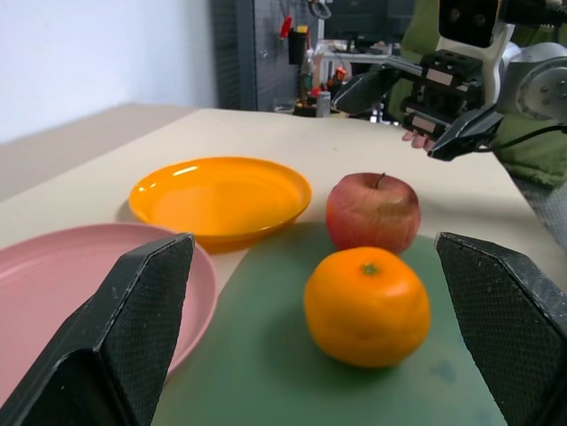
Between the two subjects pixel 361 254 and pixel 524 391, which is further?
pixel 361 254

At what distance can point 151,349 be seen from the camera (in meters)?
0.071

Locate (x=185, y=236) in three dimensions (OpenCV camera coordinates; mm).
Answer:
(-27, 6, 98)

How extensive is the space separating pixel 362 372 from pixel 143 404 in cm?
17.5

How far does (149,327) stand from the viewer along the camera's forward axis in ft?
0.233

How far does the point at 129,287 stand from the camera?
67 mm

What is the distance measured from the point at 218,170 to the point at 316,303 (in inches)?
12.20

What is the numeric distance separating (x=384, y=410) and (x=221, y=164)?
364 millimetres

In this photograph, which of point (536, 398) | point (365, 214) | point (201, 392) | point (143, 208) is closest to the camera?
point (536, 398)

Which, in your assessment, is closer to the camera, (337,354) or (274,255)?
(337,354)

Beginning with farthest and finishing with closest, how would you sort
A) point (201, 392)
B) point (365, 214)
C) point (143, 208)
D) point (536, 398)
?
1. point (143, 208)
2. point (365, 214)
3. point (201, 392)
4. point (536, 398)

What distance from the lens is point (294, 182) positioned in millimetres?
425

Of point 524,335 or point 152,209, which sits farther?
point 152,209

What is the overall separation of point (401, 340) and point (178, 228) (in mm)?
239

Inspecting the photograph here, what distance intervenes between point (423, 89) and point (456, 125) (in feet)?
0.180

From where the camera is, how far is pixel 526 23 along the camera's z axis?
0.223 m

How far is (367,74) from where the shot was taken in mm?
281

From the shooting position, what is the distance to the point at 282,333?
0.778ft

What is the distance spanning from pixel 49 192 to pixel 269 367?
1.291 ft

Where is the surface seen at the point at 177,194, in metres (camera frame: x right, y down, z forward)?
(-0.125, -0.023, 0.414)

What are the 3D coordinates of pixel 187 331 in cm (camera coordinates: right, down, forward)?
(-6.4, 7.9, 23.4)

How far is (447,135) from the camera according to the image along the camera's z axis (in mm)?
218

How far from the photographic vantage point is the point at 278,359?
220 mm
